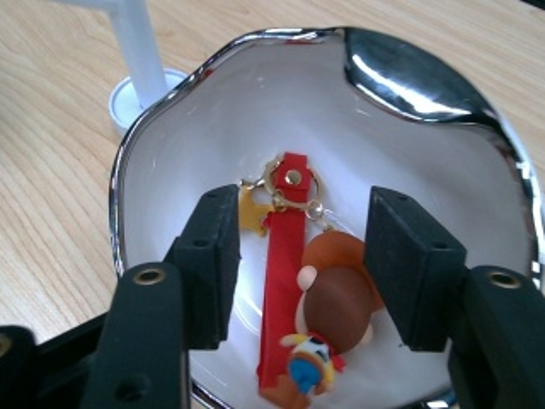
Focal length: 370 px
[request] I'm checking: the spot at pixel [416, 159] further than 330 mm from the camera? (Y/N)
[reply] N
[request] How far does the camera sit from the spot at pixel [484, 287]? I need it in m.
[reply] Depth: 0.066 m.
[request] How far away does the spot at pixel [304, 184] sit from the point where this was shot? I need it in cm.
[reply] The camera is 17.6 cm from the spot at pixel [304, 184].
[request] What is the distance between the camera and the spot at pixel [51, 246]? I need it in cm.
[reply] Roughly 20.1 cm from the viewpoint.
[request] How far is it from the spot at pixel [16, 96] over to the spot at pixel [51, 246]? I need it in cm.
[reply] I get 12.9 cm.
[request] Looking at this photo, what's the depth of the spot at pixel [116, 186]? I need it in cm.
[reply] Its depth is about 12.1 cm.
